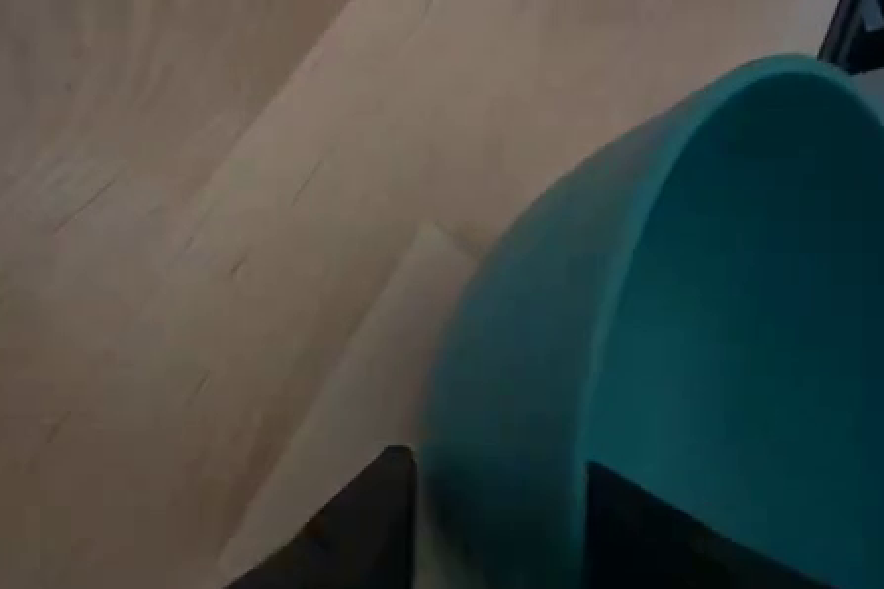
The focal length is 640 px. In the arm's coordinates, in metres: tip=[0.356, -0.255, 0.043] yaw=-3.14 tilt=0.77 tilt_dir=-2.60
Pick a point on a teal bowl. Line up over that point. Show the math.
Teal bowl: pixel (699, 335)
Spot straight below the gripper: (333, 448)
Error right in the picture ≈ 0.095 m
Error up in the picture ≈ 0.028 m
Picture right, in the arm's axes = (cos(yaw), sin(yaw)) = (cos(-3.14), sin(-3.14)) = (-1.000, -0.002)
Picture up, in the arm's axes = (-sin(yaw), cos(yaw)) = (0.002, -1.000)
Move = error right × picture right + error up × picture up = 0.095 × (-1.000, -0.002) + 0.028 × (0.002, -1.000) = (-0.095, -0.028) m
Goal = tip + move = (0.356, -0.255) + (-0.095, -0.028) = (0.261, -0.283) m
Distance to move = √((-0.095)² + (-0.028)²) = 0.099 m
Lined up before moving (within 0.02 m)? 0.099 ≥ 0.02, so no
